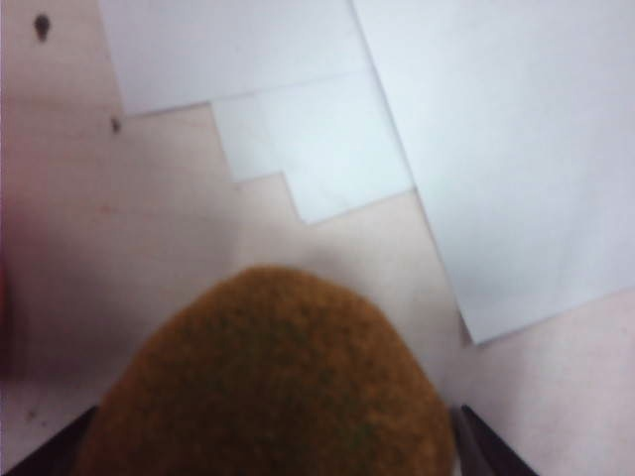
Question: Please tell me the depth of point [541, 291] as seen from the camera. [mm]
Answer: Close to 96 mm.

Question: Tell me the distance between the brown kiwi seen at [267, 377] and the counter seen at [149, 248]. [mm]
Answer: Around 37 mm, point to point.

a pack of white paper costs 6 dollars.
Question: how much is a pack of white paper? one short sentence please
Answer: a pack costs 6 dollars.

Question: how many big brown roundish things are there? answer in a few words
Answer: just one

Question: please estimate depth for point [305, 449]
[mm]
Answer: About 89 mm from the camera.

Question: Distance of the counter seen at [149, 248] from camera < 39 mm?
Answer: no

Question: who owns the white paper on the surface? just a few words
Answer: can't tell from the photo

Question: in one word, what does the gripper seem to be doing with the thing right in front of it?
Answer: grasping

